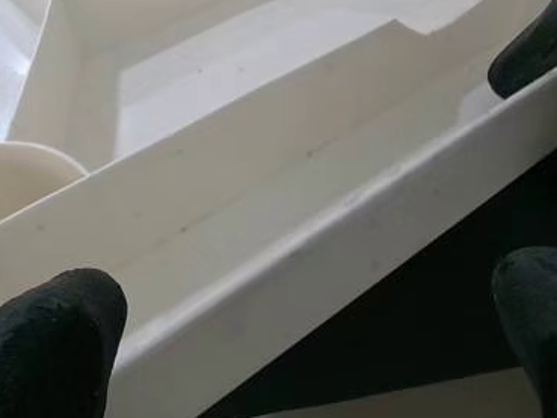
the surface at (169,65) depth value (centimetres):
23.4
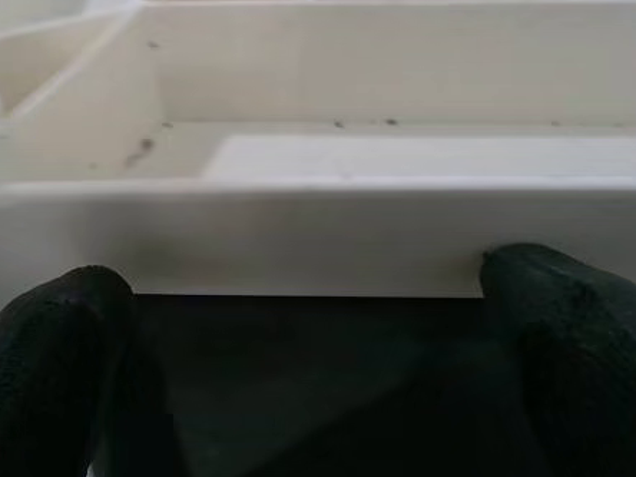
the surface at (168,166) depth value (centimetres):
12.9
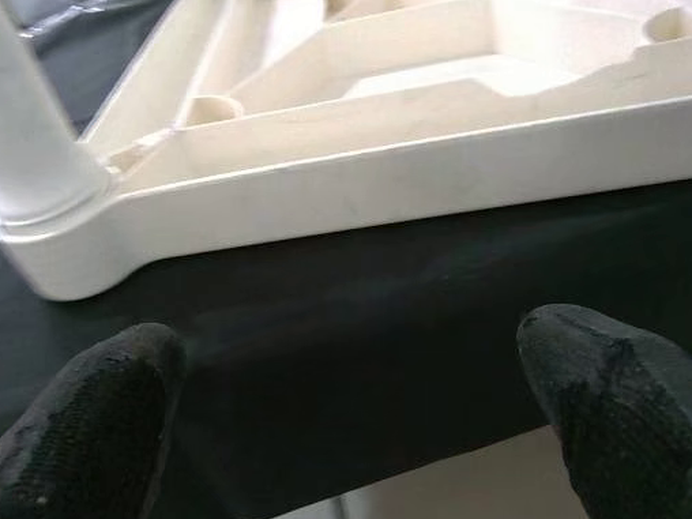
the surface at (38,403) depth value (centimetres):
7.1
